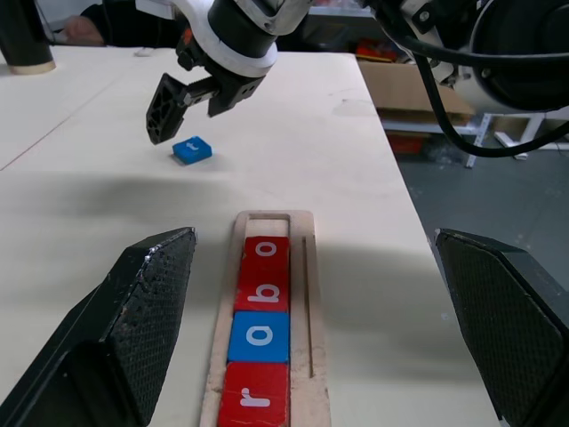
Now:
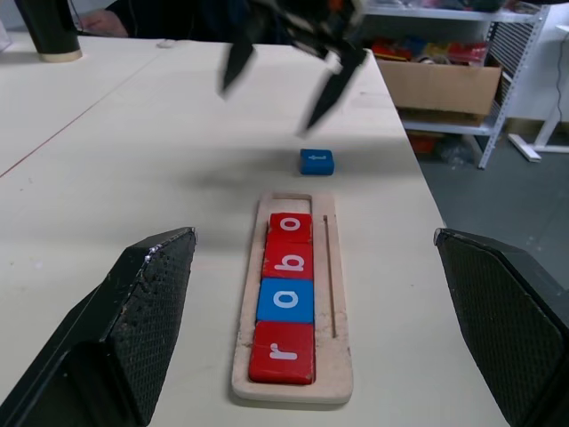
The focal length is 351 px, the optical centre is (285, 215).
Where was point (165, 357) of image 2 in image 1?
on the gripper
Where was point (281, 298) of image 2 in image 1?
[254, 334]
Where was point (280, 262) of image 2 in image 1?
[254, 293]
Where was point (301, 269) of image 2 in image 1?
[277, 299]
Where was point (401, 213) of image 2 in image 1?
[383, 231]
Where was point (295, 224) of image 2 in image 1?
[271, 249]
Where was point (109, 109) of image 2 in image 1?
[81, 125]
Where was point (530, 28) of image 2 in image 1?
hidden
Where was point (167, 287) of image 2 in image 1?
on the gripper
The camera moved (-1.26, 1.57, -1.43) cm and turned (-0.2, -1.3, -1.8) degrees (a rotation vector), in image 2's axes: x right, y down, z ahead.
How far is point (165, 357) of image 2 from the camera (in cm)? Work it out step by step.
Match in image 1: it moves with the camera, so can't triangulate
Depth ≈ 7.8 cm
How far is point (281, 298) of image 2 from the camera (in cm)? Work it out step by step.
Match in image 1: (254, 334)
Lens distortion: small
With the camera's turn undone = (254, 334) rotated by (0.2, 1.3, 1.8) degrees = (258, 332)
Shift in y = 332 − 298 = 34 px
Pixels from centre = 332 − 215 = 117 px
Depth = (focal length × move down − pixels from centre × move ahead) / shift = (351 × 1.57 − 117 × (-1.43)) / 34 = (551.07 − (-167.31)) / 34 = 718.38 / 34 = 21.1 cm
